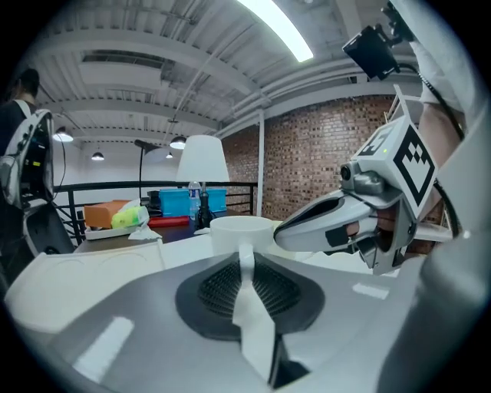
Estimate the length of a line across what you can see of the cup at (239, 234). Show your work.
Physical size ≈ 6.9 cm
Opposite edges: (211, 236), (272, 233)
Apparent size = sqrt((272 - 211)^2 + (236 - 233)^2) = 61 px
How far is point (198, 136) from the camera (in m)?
0.38
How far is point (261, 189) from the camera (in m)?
2.37
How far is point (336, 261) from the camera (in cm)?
22.4
